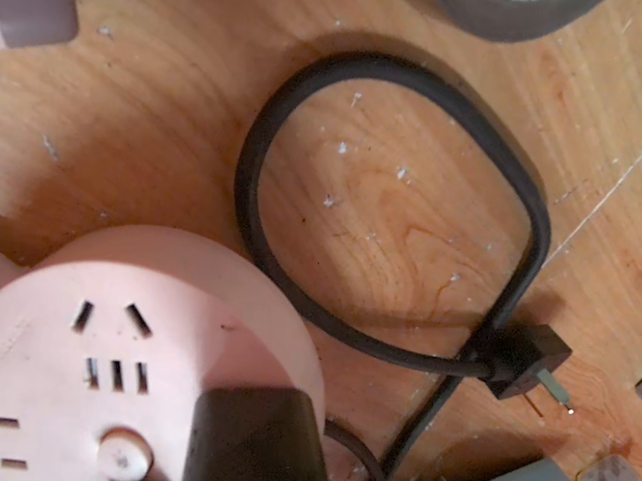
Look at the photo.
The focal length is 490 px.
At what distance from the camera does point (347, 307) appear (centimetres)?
20.1 cm.

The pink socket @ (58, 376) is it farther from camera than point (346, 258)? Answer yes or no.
No.

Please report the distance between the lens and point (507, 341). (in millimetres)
248 mm.

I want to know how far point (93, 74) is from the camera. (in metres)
0.118 m.

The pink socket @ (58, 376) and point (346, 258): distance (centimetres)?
10.8 cm.

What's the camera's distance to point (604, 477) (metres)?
0.415 m.

